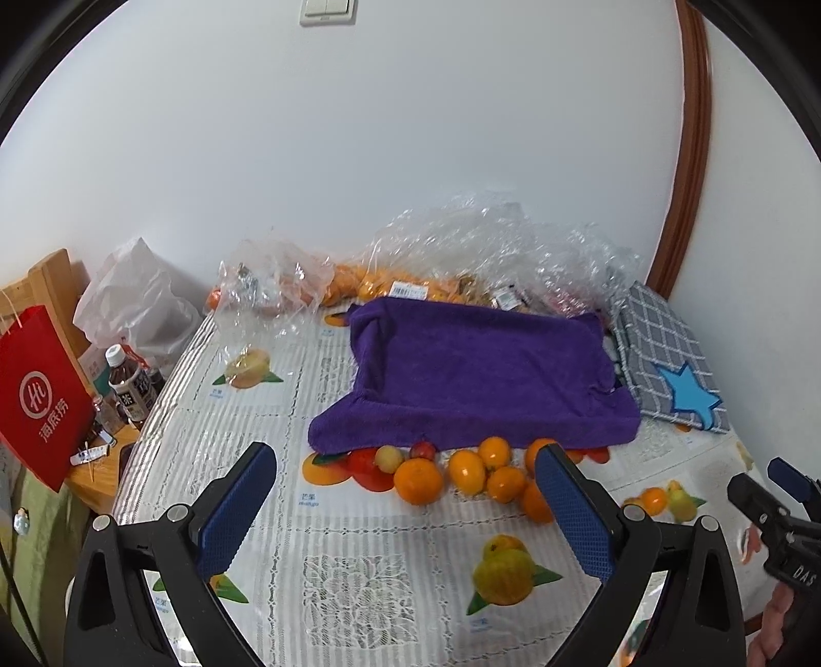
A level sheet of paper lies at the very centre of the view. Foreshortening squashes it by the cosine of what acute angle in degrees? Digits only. 55
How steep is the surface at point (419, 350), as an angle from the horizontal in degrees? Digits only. 1
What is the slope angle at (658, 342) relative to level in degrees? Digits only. 20
